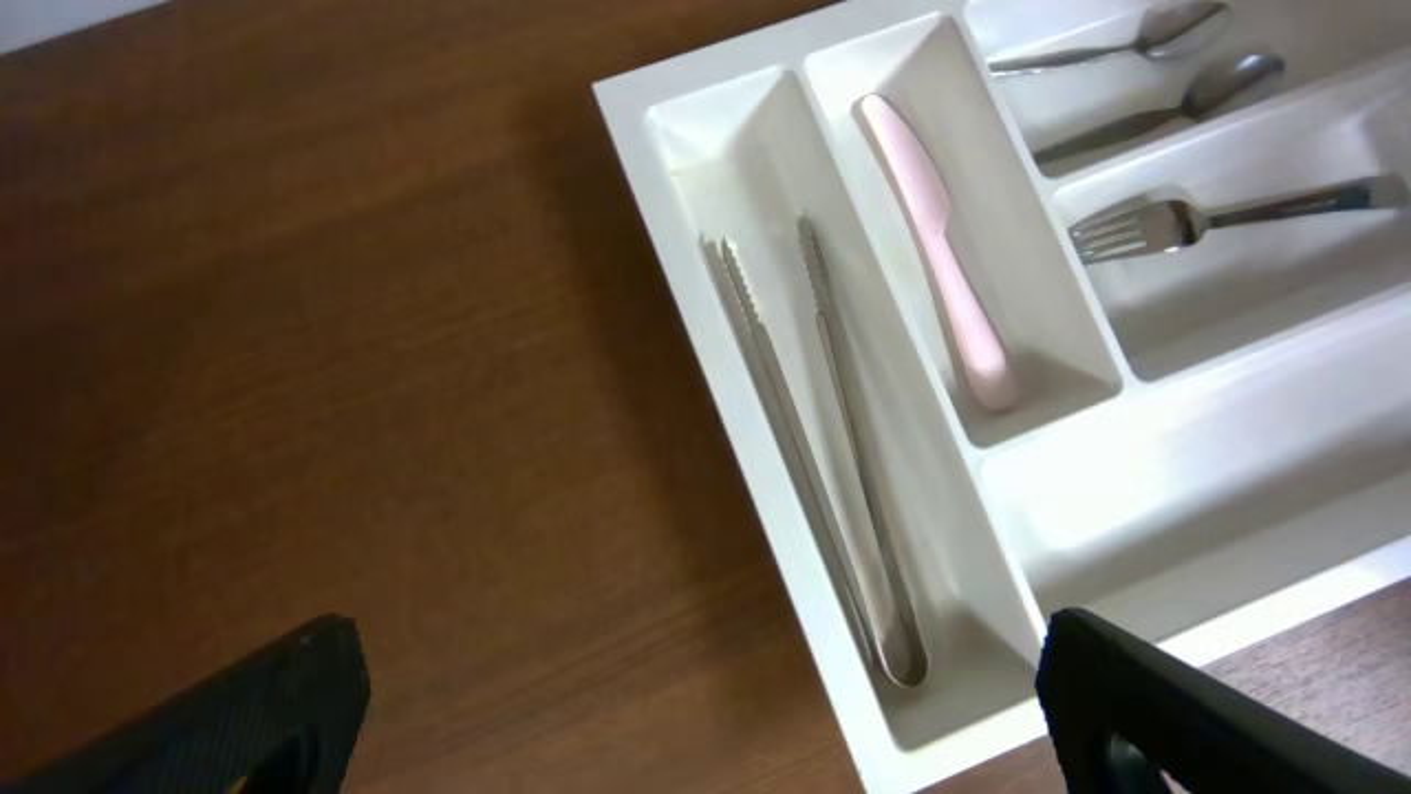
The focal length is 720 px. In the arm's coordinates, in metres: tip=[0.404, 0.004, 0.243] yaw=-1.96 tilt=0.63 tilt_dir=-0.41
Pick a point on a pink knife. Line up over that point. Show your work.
Pink knife: pixel (909, 166)
Going straight down, the gripper lands at: (697, 558)
Offset right in the image ≈ 0.107 m
Offset up in the image ≈ 0.200 m
Image right, in the arm's axes = (cos(yaw), sin(yaw)) = (cos(-1.96), sin(-1.96)) = (-0.379, -0.925)
Image up, in the arm's axes = (-sin(yaw), cos(yaw)) = (0.925, -0.379)
Move = offset right · image right + offset up · image up = 0.107 · (-0.379, -0.925) + 0.200 · (0.925, -0.379) = (0.144, -0.175) m
Target = tip + move = (0.404, 0.004) + (0.144, -0.175) = (0.548, -0.171) m
Length of the move = √(0.144² + (-0.175)²) = 0.227 m
Lined up before the move (within 0.02 m)? 0.227 ≥ 0.02, so no
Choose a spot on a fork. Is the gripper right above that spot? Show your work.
Fork: pixel (1158, 228)
Going straight down, the gripper lands at: (697, 558)
Offset right in the image ≈ 0.234 m
Offset up in the image ≈ 0.166 m
Image right, in the arm's axes = (cos(yaw), sin(yaw)) = (cos(-1.96), sin(-1.96)) = (-0.379, -0.925)
Image up, in the arm's axes = (-sin(yaw), cos(yaw)) = (0.925, -0.379)
Move = offset right · image right + offset up · image up = 0.234 · (-0.379, -0.925) + 0.166 · (0.925, -0.379) = (0.065, -0.279) m
Target = tip + move = (0.404, 0.004) + (0.065, -0.279) = (0.469, -0.275) m
Length of the move = √(0.065² + (-0.279)²) = 0.286 m
Lined up (within 0.02 m)? 0.286 ≥ 0.02, so no
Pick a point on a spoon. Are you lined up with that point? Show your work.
Spoon: pixel (1231, 78)
Going straight down, the gripper lands at: (697, 558)
Offset right in the image ≈ 0.281 m
Offset up in the image ≈ 0.251 m
Image right, in the arm's axes = (cos(yaw), sin(yaw)) = (cos(-1.96), sin(-1.96)) = (-0.379, -0.925)
Image up, in the arm's axes = (-sin(yaw), cos(yaw)) = (0.925, -0.379)
Move = offset right · image right + offset up · image up = 0.281 · (-0.379, -0.925) + 0.251 · (0.925, -0.379) = (0.126, -0.355) m
Target = tip + move = (0.404, 0.004) + (0.126, -0.355) = (0.530, -0.351) m
Length of the move = √(0.126² + (-0.355)²) = 0.377 m
Lined up (within 0.02 m)? 0.377 ≥ 0.02, so no
